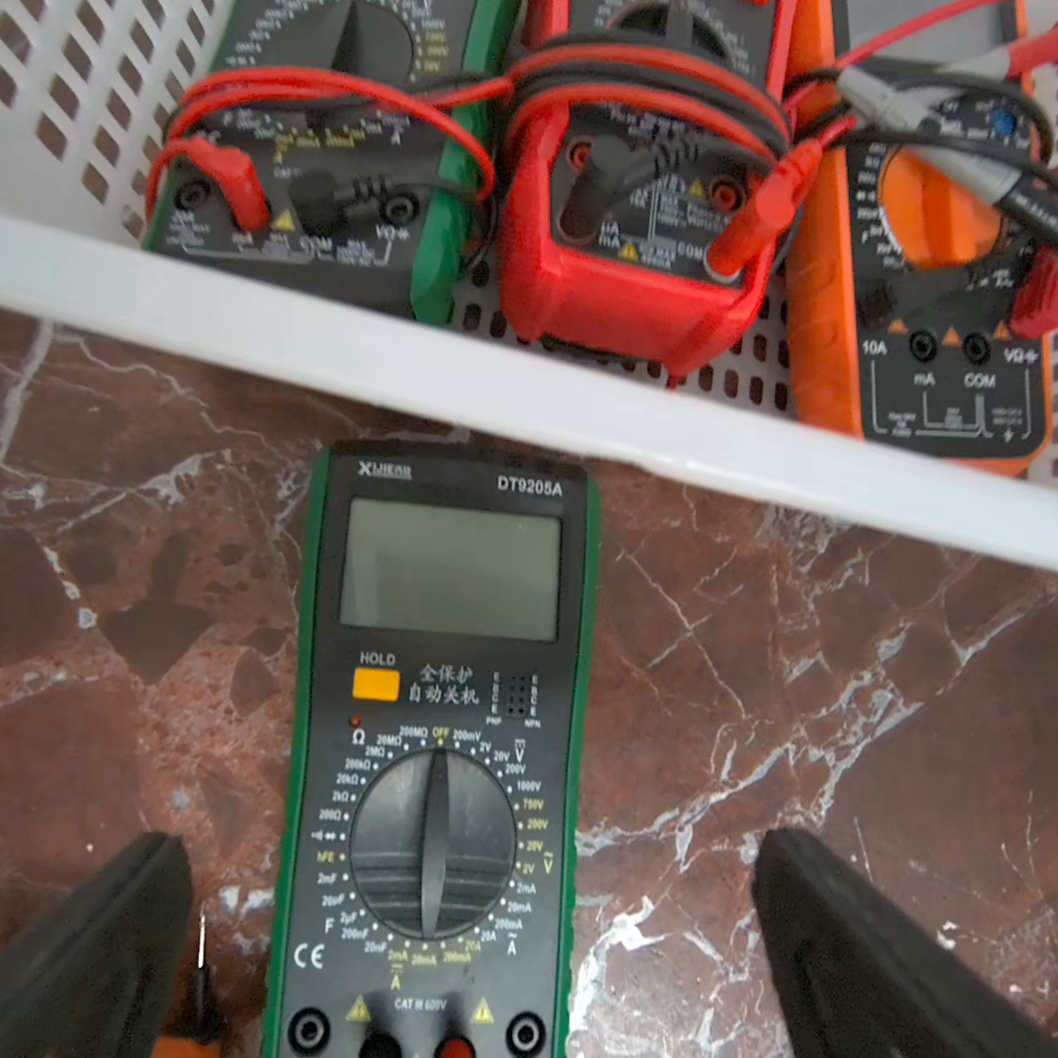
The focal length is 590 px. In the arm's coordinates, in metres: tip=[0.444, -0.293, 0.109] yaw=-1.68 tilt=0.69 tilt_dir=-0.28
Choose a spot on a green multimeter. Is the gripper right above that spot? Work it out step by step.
Green multimeter: at (438, 733)
Where the gripper would land: (438, 781)
Gap right in the image ≈ 0.001 m
Gap up in the image ≈ 0.011 m
Image right, in the arm's axes = (cos(yaw), sin(yaw)) = (cos(-1.68), sin(-1.68)) = (-0.109, -0.994)
Image up, in the arm's axes = (-sin(yaw), cos(yaw)) = (0.994, -0.109)
Move = gap right × image right + gap up × image up = 0.001 × (-0.109, -0.994) + 0.011 × (0.994, -0.109) = (0.011, -0.002) m
Target = tip + move = (0.444, -0.293) + (0.011, -0.002) = (0.455, -0.295) m
Distance to move = √(0.011² + (-0.002)²) = 0.011 m
Lined up (within 0.02 m)? 0.011 < 0.02, so yes
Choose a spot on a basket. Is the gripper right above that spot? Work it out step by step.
Basket: at (270, 324)
Where the gripper would land: (438, 781)
Gap right in the image ≈ -0.033 m
Gap up in the image ≈ 0.078 m
Image right, in the arm's axes = (cos(yaw), sin(yaw)) = (cos(-1.68), sin(-1.68)) = (-0.109, -0.994)
Image up, in the arm's axes = (-sin(yaw), cos(yaw)) = (0.994, -0.109)
Move = gap right × image right + gap up × image up = -0.033 × (-0.109, -0.994) + 0.078 × (0.994, -0.109) = (0.081, 0.024) m
Target = tip + move = (0.444, -0.293) + (0.081, 0.024) = (0.525, -0.269) m
Distance to move = √(0.081² + 0.024²) = 0.084 m
Lined up (within 0.02 m)? 0.084 ≥ 0.02, so no
